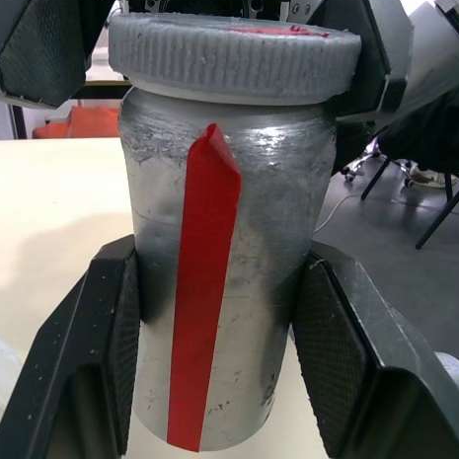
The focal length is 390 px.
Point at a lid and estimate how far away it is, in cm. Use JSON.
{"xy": [222, 59], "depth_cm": 5.9}
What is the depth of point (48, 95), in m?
0.083
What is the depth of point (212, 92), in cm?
6.1
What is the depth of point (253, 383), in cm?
9.3
